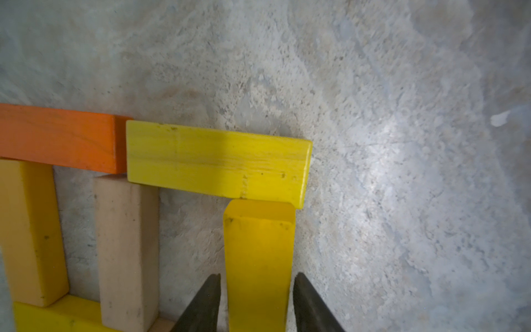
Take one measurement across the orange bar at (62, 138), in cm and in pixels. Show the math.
Real span ≈ 2.7 cm
Edge pixels: (60, 165), (66, 110)
Span in pixels = √((66 − 60)² + (165 − 110)²) = 55 px
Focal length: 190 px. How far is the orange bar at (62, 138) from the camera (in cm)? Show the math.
Distance = focal length × real span ÷ span in pixels = 190 × 2.7 ÷ 55 = 9.3 cm
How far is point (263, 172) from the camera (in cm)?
8.0
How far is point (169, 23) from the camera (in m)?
0.090
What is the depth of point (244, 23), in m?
0.086
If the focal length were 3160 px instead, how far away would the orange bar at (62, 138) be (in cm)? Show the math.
Distance = focal length × real span ÷ span in pixels = 3160 × 2.7 ÷ 55 = 155.1 cm
